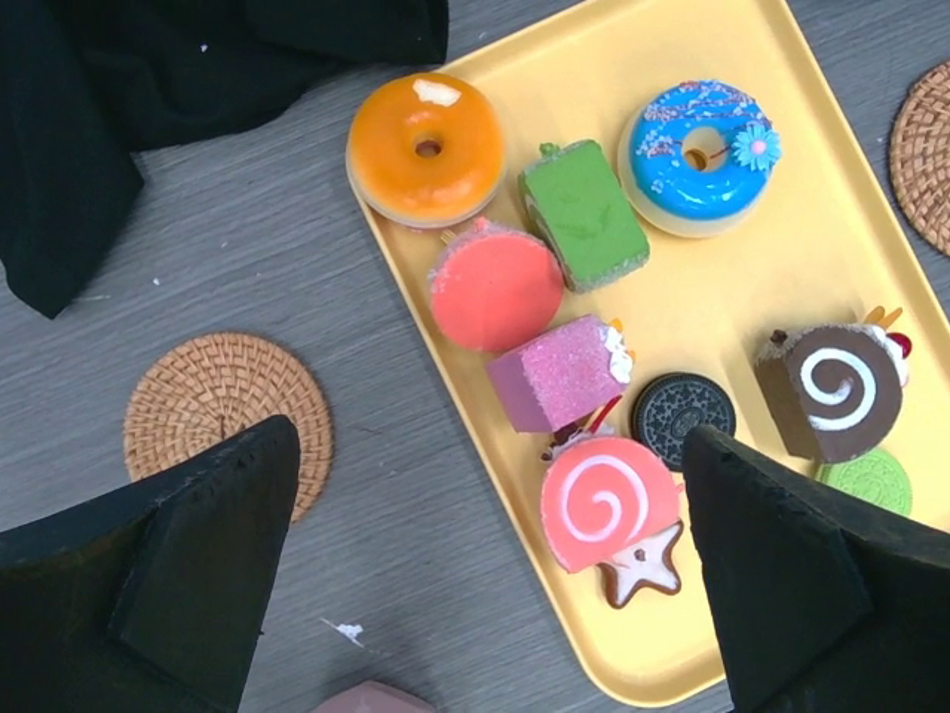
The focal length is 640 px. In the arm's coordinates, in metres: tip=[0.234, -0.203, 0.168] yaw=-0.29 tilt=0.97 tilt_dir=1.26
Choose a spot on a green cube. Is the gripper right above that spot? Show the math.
Green cube: pixel (573, 196)
Where the gripper would land: (481, 430)
Gap right in the picture ≈ 0.036 m
Gap up in the picture ≈ 0.093 m
Picture right, in the arm's axes = (cos(yaw), sin(yaw)) = (cos(-0.29), sin(-0.29)) = (0.958, -0.286)
Picture up, in the arm's axes = (-sin(yaw), cos(yaw)) = (0.286, 0.958)
Move = gap right × picture right + gap up × picture up = 0.036 × (0.958, -0.286) + 0.093 × (0.286, 0.958) = (0.061, 0.079) m
Target = tip + move = (0.234, -0.203) + (0.061, 0.079) = (0.295, -0.124) m
Length of the move = √(0.061² + 0.079²) = 0.100 m
Lined up (within 0.02 m)? 0.100 ≥ 0.02, so no
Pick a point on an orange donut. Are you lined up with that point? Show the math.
Orange donut: pixel (425, 156)
Where the gripper would land: (481, 430)
Gap right in the picture ≈ -0.027 m
Gap up in the picture ≈ 0.126 m
Picture right, in the arm's axes = (cos(yaw), sin(yaw)) = (cos(-0.29), sin(-0.29)) = (0.958, -0.286)
Picture up, in the arm's axes = (-sin(yaw), cos(yaw)) = (0.286, 0.958)
Move = gap right × picture right + gap up × picture up = -0.027 × (0.958, -0.286) + 0.126 × (0.286, 0.958) = (0.010, 0.128) m
Target = tip + move = (0.234, -0.203) + (0.010, 0.128) = (0.244, -0.075) m
Length of the move = √(0.010² + 0.128²) = 0.128 m
Lined up (within 0.02 m)? 0.128 ≥ 0.02, so no
